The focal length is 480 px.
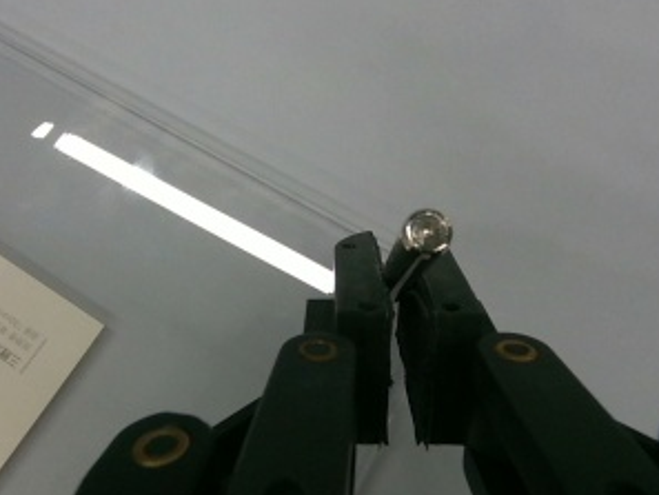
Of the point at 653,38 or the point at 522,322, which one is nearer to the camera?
the point at 522,322

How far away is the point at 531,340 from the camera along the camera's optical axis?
0.241ft

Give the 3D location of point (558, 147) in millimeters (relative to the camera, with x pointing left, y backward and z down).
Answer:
(-64, -133, -28)

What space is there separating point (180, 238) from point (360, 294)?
6.5cm

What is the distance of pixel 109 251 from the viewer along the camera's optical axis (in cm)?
12.7

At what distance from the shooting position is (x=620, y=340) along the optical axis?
119mm

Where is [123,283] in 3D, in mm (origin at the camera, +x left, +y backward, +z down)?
(53, -125, 9)

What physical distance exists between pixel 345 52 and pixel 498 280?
79 millimetres

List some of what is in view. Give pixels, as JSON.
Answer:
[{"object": "silver corner stud", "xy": [427, 231]}]

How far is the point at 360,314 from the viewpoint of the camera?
77 mm

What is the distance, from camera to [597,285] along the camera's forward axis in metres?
0.12

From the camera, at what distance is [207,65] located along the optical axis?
0.14 metres

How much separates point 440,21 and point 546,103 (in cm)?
4.1

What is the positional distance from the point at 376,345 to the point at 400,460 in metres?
0.04

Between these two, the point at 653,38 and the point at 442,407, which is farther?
the point at 653,38

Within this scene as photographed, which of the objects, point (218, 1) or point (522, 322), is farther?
point (218, 1)

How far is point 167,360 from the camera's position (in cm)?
12.0

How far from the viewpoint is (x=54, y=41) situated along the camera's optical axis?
0.14 metres
